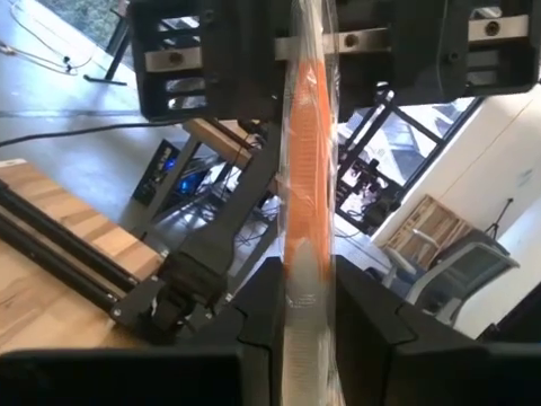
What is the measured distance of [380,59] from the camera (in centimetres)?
17.0

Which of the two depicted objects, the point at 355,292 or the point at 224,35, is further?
the point at 224,35

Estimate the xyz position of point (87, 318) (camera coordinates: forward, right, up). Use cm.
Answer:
(47.9, -24.1, -15.2)

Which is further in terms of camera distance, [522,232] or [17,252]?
[522,232]

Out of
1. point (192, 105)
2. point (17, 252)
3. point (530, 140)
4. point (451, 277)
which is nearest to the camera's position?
point (192, 105)

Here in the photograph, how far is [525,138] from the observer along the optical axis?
364.4 centimetres

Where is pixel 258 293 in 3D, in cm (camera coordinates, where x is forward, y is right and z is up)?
(7.9, -0.3, -2.0)

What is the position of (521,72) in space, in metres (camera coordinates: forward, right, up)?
(0.164, 0.114, 0.059)

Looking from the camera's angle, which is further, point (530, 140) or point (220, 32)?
point (530, 140)

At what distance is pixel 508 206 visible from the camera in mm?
3768

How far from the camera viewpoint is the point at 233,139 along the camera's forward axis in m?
1.73

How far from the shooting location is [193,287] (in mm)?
464

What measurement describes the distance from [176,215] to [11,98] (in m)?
1.55

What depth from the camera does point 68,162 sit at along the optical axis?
7.649 ft

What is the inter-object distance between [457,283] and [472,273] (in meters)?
0.11

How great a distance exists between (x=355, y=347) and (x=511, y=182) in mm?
4431

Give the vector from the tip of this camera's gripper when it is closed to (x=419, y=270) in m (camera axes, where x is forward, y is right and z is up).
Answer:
(2.161, 0.926, -0.401)

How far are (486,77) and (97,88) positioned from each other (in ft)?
14.23

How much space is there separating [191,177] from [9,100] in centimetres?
140.9

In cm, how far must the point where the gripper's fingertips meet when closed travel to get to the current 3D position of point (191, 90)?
11.2

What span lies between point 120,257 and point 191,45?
0.52 meters

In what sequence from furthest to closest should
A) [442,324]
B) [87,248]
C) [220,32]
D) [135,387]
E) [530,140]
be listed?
[530,140]
[87,248]
[220,32]
[442,324]
[135,387]

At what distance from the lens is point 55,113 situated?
280.0cm

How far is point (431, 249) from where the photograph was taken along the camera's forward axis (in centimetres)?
384.7

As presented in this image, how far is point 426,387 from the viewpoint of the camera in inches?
1.89

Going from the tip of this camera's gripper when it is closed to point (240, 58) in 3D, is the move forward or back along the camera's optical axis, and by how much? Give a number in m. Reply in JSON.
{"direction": "forward", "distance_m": 0.047}

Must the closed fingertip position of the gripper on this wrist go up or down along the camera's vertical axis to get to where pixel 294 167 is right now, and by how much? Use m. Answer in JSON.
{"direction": "up", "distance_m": 0.030}
